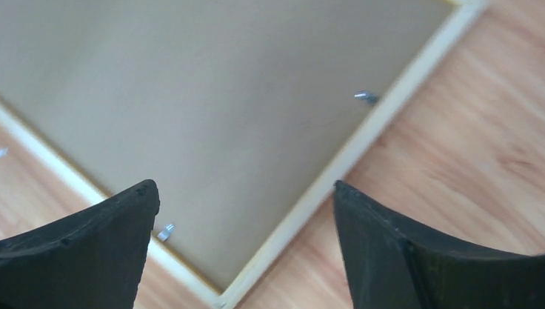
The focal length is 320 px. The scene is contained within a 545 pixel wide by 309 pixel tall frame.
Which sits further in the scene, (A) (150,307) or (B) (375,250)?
(A) (150,307)

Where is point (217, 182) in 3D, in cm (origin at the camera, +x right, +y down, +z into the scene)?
(-5.1, 2.6, 28.9)

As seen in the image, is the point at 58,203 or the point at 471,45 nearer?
the point at 471,45

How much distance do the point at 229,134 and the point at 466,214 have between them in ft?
0.695

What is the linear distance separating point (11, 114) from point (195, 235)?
225 mm

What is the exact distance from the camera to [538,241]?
0.268 m

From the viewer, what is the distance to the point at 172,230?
295 millimetres

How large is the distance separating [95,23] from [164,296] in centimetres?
27.0

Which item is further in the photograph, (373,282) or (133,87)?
(133,87)

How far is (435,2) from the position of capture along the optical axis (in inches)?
10.48

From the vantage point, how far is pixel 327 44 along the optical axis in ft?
0.903

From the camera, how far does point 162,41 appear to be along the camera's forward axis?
287 millimetres

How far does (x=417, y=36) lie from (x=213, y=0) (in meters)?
0.179

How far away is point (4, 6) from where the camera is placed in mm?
301

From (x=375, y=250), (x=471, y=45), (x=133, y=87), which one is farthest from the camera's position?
(x=133, y=87)

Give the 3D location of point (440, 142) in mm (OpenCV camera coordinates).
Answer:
(140, -10, 271)

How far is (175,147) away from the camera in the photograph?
0.956 ft

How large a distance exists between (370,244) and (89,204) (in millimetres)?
290

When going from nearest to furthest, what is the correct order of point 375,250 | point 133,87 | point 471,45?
point 375,250
point 471,45
point 133,87

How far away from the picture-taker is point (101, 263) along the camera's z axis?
9.5 centimetres

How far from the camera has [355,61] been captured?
27.4 centimetres

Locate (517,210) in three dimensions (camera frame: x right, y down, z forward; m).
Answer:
(0.200, 0.046, 0.269)

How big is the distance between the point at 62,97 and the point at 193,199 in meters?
0.165
